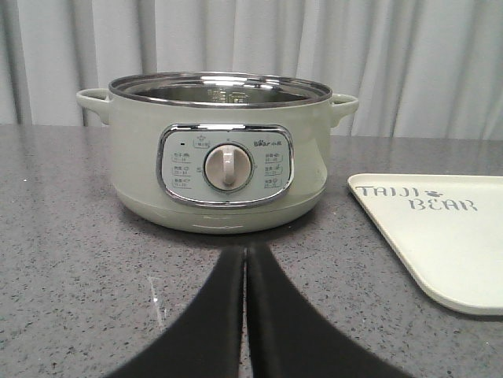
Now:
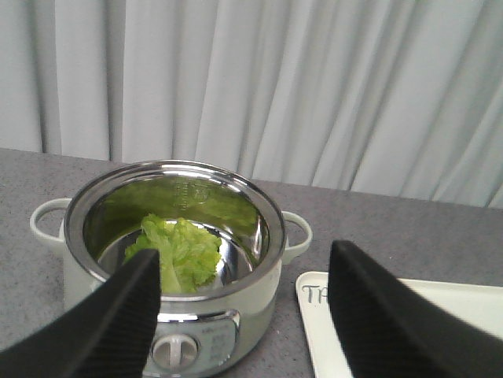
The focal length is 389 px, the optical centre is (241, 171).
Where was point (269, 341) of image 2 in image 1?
[327, 218]
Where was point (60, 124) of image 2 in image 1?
hidden
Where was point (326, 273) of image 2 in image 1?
[380, 175]
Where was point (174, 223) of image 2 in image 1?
hidden
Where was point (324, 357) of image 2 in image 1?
[390, 223]
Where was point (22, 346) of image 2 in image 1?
on the gripper
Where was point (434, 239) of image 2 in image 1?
[491, 163]
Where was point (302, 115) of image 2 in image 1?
[330, 64]
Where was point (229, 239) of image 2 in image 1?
hidden
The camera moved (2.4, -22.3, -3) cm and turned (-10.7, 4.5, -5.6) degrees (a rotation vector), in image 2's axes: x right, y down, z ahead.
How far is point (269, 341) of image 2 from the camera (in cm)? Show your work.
Match in image 1: (327, 218)
Lens distortion: small
With the camera's turn undone = (327, 218) rotated by (10.7, -4.5, 5.6) degrees = (294, 152)
Disparity in y = 152 - 341 = -189 px
Pixels from centre = 152 - 171 = -19 px
Depth = (focal length * move down - pixels from centre * move ahead) / disparity = (389 * (-22.3) - (-19) * (-3)) / (-189) = (-8674.7 - 57) / (-189) = -8731.7 / (-189) = 46.2 cm
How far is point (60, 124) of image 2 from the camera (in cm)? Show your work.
Match in image 1: hidden, so can't triangulate
Depth by eye: about 72.5 cm
